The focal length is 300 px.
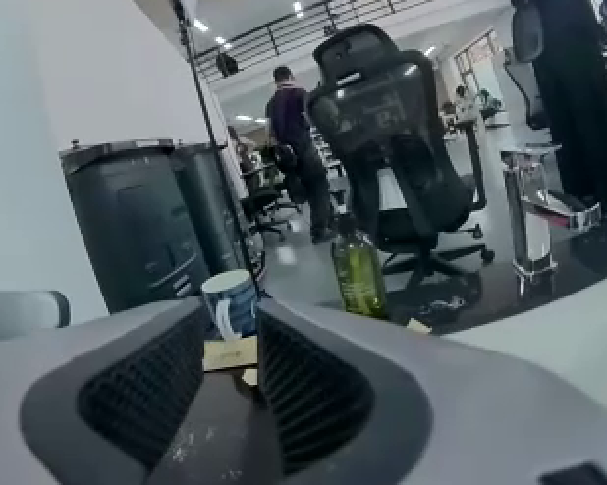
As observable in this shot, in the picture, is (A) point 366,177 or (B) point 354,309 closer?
(B) point 354,309

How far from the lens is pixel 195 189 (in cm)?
163.5

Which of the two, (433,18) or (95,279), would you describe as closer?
(95,279)

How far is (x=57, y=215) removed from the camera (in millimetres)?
537

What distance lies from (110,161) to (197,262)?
0.596m

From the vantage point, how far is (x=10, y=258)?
42.3 centimetres

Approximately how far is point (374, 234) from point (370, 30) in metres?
0.755

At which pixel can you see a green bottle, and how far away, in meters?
[360, 269], 0.404 meters

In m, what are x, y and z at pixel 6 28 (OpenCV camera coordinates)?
(-0.674, -0.467, 0.341)

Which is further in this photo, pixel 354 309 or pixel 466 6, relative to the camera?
pixel 466 6

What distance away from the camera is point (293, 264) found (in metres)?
2.335

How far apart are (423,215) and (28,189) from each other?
46.85 inches

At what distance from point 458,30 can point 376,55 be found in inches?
220.41

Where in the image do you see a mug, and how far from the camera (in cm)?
(226, 303), 40.7 cm

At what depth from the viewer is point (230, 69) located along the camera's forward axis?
519.4 centimetres

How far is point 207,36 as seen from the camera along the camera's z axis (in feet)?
17.923

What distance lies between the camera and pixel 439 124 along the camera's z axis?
96.7 centimetres

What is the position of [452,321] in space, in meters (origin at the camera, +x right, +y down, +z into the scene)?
(0.187, 0.102, 0.381)

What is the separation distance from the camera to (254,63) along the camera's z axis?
16.851 feet
